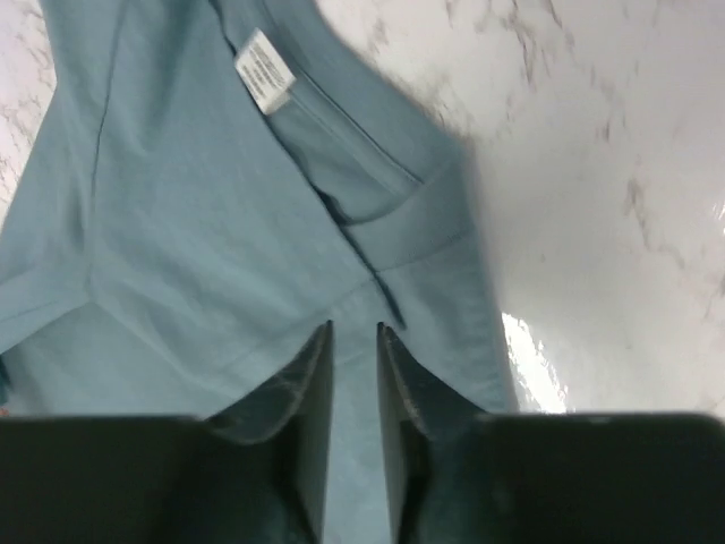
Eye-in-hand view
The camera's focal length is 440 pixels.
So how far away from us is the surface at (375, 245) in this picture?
around 186 mm
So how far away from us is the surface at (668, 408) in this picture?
around 140 mm
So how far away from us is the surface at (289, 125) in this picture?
around 195 mm
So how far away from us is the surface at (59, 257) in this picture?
around 341 mm
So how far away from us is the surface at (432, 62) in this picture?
around 154 mm
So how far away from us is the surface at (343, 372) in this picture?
around 215 mm
